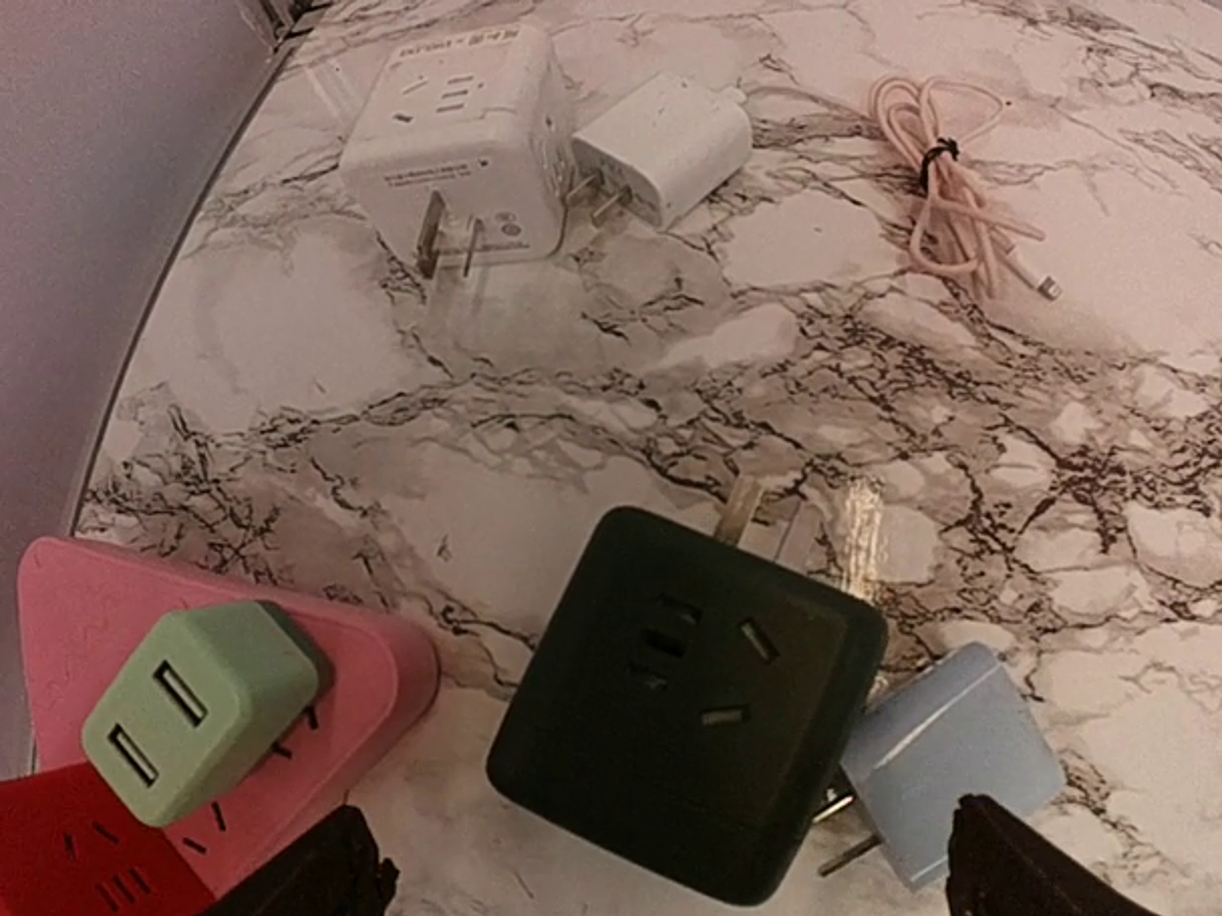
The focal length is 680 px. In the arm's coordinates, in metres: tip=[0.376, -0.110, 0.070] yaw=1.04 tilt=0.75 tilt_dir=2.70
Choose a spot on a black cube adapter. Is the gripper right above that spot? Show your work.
Black cube adapter: pixel (691, 695)
Where the gripper would land: (670, 837)
Error right in the image ≈ 0.004 m
Error up in the image ≈ 0.024 m
Image right, in the arm's axes = (cos(yaw), sin(yaw)) = (cos(1.04), sin(1.04)) = (0.506, 0.862)
Image up, in the arm's axes = (-sin(yaw), cos(yaw)) = (-0.862, 0.506)
Move = error right · image right + error up · image up = 0.004 · (0.506, 0.862) + 0.024 · (-0.862, 0.506) = (-0.019, 0.016) m
Goal = tip + move = (0.376, -0.110) + (-0.019, 0.016) = (0.357, -0.094) m
Length of the move = √((-0.019)² + 0.016²) = 0.025 m
Lined up (within 0.02 m)? 0.025 ≥ 0.02, so no
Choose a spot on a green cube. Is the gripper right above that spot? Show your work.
Green cube: pixel (222, 679)
Where the gripper would land: (670, 837)
Error right in the image ≈ -0.074 m
Error up in the image ≈ 0.023 m
Image right, in the arm's axes = (cos(yaw), sin(yaw)) = (cos(1.04), sin(1.04)) = (0.506, 0.862)
Image up, in the arm's axes = (-sin(yaw), cos(yaw)) = (-0.862, 0.506)
Move = error right · image right + error up · image up = -0.074 · (0.506, 0.862) + 0.023 · (-0.862, 0.506) = (-0.057, -0.052) m
Goal = tip + move = (0.376, -0.110) + (-0.057, -0.052) = (0.319, -0.162) m
Length of the move = √((-0.057)² + (-0.052)²) = 0.077 m
Lined up (within 0.02 m)? 0.077 ≥ 0.02, so no
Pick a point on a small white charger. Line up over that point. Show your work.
Small white charger: pixel (457, 160)
Where the gripper would land: (670, 837)
Error right in the image ≈ -0.053 m
Error up in the image ≈ 0.157 m
Image right, in the arm's axes = (cos(yaw), sin(yaw)) = (cos(1.04), sin(1.04)) = (0.506, 0.862)
Image up, in the arm's axes = (-sin(yaw), cos(yaw)) = (-0.862, 0.506)
Move = error right · image right + error up · image up = -0.053 · (0.506, 0.862) + 0.157 · (-0.862, 0.506) = (-0.162, 0.034) m
Goal = tip + move = (0.376, -0.110) + (-0.162, 0.034) = (0.214, -0.076) m
Length of the move = √((-0.162)² + 0.034²) = 0.166 m
Already lined up (within 0.02 m)? 0.166 ≥ 0.02, so no
